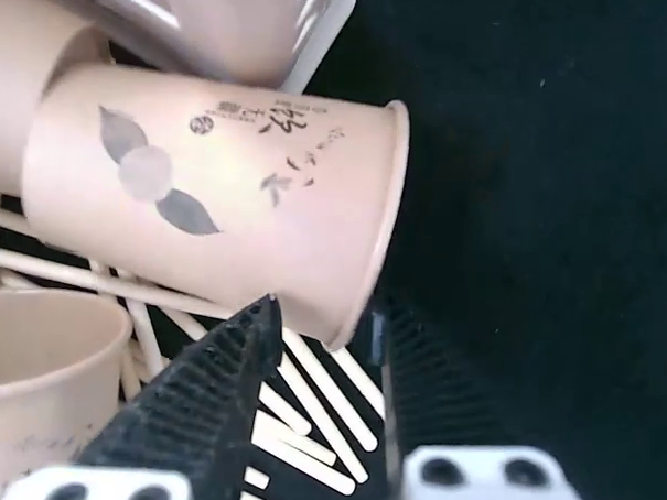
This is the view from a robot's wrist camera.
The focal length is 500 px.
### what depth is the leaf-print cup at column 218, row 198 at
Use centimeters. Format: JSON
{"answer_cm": 13.1}

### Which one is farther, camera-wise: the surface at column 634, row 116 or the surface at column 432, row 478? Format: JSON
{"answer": "surface at column 634, row 116"}

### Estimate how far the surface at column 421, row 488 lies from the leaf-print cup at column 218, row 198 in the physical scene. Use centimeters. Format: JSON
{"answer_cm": 8.6}

